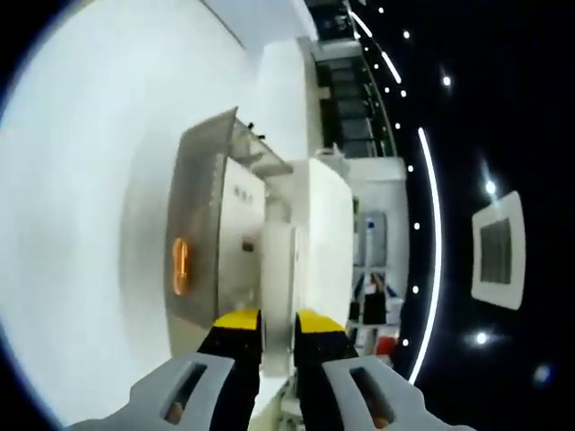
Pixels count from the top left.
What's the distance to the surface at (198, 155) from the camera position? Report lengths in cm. 12.3 centimetres.
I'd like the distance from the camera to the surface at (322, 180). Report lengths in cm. 22.2 centimetres.
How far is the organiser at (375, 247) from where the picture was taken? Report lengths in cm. 455.1 centimetres.
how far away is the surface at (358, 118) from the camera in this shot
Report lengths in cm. 448.4 centimetres.
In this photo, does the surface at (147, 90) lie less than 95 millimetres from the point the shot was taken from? No.
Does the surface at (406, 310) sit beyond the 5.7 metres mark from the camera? No.
